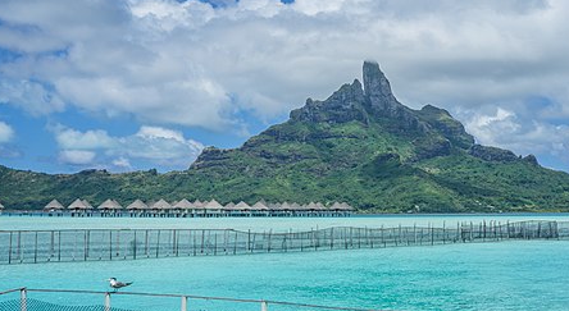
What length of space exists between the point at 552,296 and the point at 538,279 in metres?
8.45

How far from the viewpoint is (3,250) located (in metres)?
59.6

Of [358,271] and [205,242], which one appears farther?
[205,242]

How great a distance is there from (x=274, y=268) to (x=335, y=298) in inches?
667

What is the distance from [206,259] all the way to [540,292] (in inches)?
1161

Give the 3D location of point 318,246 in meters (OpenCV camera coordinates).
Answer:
(3.68, 9.88, 70.22)

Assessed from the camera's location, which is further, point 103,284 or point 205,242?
point 205,242

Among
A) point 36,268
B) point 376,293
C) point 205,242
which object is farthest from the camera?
point 205,242

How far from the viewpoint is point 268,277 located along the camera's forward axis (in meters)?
43.7

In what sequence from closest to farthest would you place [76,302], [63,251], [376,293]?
[76,302] → [376,293] → [63,251]

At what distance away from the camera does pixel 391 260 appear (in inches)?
2276

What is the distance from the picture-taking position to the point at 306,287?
125 ft

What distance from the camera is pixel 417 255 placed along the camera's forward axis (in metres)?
63.5

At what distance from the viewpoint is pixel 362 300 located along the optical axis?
33.2 meters

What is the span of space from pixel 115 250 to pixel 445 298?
122ft

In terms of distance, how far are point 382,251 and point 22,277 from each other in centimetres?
3843

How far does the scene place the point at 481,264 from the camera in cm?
5392

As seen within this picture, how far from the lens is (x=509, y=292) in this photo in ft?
117

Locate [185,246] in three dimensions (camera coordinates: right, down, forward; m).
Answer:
(-10.03, 9.19, 65.15)

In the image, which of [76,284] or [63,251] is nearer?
[76,284]

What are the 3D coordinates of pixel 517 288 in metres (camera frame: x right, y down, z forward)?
(13.38, 7.68, 37.44)

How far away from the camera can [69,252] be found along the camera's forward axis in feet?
197

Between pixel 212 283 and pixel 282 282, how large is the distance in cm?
441
